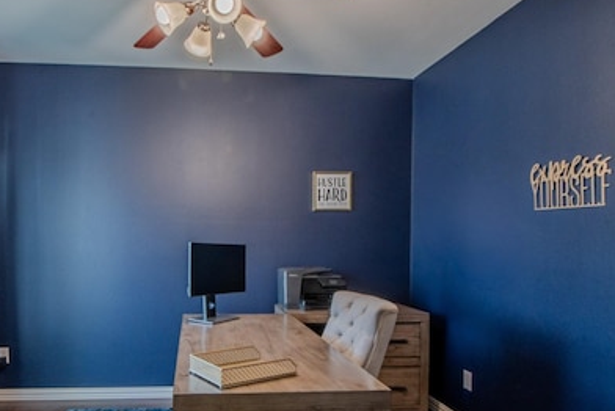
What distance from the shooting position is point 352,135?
139 inches

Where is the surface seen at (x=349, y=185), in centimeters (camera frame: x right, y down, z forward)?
(30, -14, 347)

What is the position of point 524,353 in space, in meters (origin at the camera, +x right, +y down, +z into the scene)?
(1.13, 0.81, 2.41)

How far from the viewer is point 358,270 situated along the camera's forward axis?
3450mm

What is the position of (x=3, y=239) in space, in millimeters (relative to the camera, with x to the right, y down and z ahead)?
(-2263, 241, 2752)

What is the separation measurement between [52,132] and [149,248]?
3.70 ft

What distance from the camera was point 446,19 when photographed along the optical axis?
2.77 m

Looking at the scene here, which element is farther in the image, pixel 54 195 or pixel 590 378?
pixel 54 195

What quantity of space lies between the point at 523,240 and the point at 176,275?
2.23 meters

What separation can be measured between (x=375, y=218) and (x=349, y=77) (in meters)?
1.14

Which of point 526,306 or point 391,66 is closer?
point 526,306

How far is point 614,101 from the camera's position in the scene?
2.08 m

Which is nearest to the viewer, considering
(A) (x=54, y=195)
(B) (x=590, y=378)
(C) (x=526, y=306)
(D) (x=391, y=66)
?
(B) (x=590, y=378)

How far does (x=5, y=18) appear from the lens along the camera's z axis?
231cm

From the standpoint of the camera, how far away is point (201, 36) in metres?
2.02

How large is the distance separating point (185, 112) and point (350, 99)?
1314mm

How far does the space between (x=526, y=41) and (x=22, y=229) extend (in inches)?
134

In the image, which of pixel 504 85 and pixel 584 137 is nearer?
pixel 584 137

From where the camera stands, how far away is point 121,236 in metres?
2.97

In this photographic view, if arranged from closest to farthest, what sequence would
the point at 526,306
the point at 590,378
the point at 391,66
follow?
the point at 590,378 → the point at 526,306 → the point at 391,66

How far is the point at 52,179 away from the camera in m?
2.87

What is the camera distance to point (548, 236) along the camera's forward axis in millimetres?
2332

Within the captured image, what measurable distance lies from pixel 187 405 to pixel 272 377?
30 centimetres
